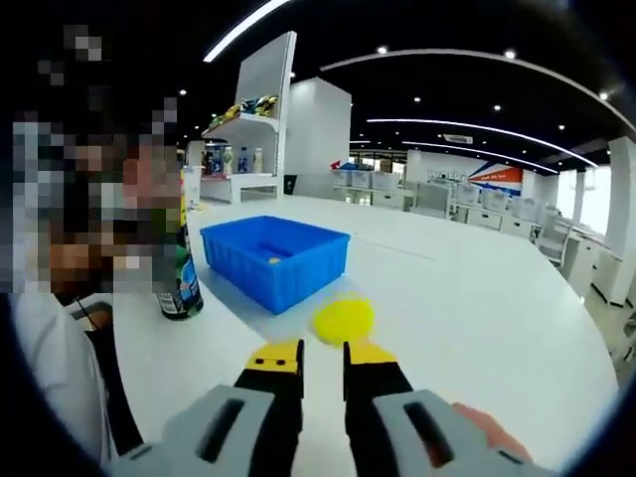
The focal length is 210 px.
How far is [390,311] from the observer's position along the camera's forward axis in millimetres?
265

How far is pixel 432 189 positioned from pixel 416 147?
13.353ft

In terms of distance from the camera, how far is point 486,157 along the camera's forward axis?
4.678 metres

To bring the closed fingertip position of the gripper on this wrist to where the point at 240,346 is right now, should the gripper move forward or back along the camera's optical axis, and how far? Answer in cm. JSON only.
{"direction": "forward", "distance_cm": 6.2}

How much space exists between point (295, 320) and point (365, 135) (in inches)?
230.51

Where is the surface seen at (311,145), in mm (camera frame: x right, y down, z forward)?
(-246, -1350, 2813)

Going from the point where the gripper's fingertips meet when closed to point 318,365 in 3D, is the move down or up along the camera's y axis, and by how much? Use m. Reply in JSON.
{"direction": "down", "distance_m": 0.067}

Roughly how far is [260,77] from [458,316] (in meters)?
1.825

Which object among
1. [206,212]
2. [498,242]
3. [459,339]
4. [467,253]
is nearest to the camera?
[459,339]

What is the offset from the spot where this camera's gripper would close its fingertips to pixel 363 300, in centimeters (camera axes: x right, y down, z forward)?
(3.8, 3.3, 16.3)

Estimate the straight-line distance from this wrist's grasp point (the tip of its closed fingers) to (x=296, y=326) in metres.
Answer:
0.126

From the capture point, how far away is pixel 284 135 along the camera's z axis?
4.094 ft

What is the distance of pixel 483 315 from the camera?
0.776 ft

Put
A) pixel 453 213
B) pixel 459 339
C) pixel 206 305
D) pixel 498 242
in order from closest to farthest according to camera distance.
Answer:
pixel 459 339
pixel 206 305
pixel 498 242
pixel 453 213

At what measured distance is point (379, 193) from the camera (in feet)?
8.163

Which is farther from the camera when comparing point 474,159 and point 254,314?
point 474,159

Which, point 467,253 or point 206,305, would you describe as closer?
point 206,305

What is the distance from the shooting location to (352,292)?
1.021 ft

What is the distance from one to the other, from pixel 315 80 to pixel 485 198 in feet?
9.221

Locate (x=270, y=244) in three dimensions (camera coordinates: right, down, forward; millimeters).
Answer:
(-128, 13, 453)

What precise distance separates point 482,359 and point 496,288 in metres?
0.214

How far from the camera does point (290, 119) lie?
2879 mm

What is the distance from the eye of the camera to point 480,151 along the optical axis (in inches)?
181.82

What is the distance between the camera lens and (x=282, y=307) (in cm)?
24.9

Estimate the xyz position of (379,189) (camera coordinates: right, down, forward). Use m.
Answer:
(0.645, -0.637, 2.580)

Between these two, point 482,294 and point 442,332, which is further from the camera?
point 482,294

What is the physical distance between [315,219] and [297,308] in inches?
21.22
